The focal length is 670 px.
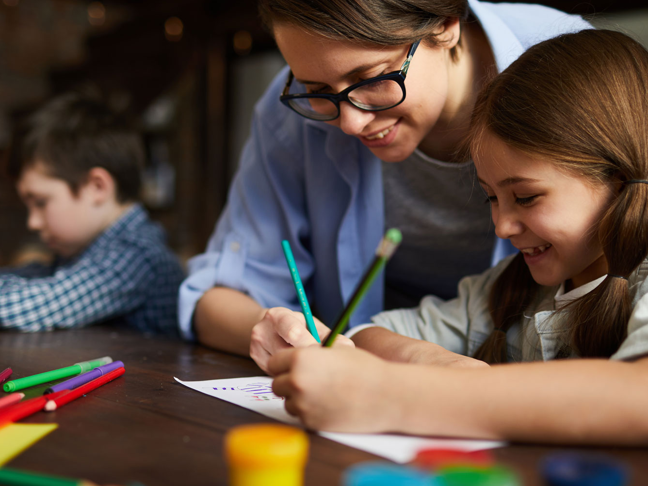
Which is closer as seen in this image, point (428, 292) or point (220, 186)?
point (428, 292)

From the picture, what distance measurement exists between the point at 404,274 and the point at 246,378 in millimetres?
503

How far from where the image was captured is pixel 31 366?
963 mm

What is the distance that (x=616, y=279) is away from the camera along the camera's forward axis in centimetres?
81

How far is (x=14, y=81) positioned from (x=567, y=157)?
6.13 m

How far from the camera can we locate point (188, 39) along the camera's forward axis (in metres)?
5.00

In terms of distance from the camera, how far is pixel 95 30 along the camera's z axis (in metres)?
6.31

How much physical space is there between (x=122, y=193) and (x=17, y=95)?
190 inches

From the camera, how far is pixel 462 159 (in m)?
1.14

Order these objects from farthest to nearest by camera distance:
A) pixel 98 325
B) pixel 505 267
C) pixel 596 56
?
pixel 98 325 > pixel 505 267 > pixel 596 56

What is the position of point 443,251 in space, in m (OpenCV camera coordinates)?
(0.22, 0.02, 1.28)

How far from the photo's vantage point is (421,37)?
3.25ft

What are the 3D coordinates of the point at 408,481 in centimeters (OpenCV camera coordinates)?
(5, 14, 39)

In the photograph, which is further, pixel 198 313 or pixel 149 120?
pixel 149 120

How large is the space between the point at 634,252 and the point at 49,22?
651 centimetres

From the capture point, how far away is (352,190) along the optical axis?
1.27 m

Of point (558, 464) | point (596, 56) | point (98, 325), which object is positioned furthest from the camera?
point (98, 325)

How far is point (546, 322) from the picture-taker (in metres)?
0.92

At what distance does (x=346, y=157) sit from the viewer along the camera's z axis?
1.26 meters

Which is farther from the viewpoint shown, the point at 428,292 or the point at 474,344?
the point at 428,292

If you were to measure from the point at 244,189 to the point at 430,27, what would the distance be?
1.71 feet

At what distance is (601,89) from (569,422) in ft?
1.46

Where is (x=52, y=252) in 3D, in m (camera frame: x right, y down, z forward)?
(-1.77, 0.07, 4.24)
